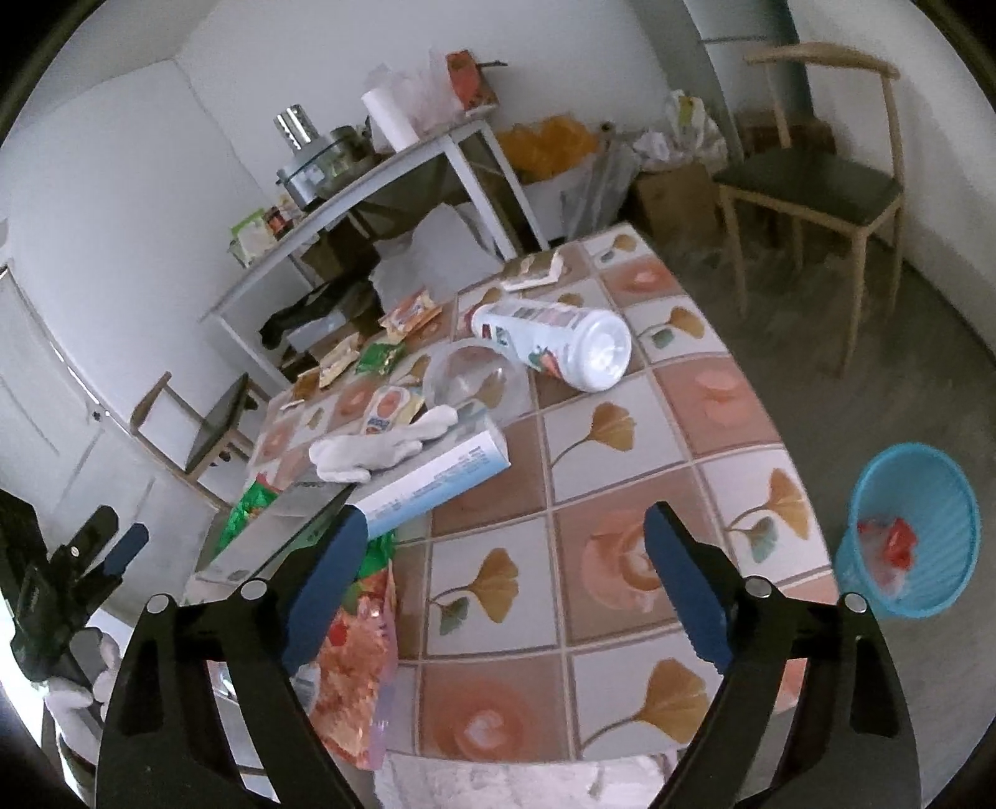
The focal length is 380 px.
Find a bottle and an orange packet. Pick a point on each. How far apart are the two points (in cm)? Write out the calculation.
Bottle: pixel (554, 340), depth ≈ 28.1 cm
Orange packet: pixel (361, 660), depth ≈ 17.9 cm
Gap across the image ≈ 23.5 cm
Depth gap = 28.1 - 17.9 = 10.2 cm
Total distance = √(gap across the image² + depth gap²) = √(23.5² + 10.2²) = 25.6 cm
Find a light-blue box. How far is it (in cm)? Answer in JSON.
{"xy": [436, 486], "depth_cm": 25.1}
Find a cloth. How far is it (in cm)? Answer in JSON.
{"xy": [623, 436], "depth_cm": 26.3}
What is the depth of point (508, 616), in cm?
20.9
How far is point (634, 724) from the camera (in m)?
0.134
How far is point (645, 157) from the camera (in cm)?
110.2
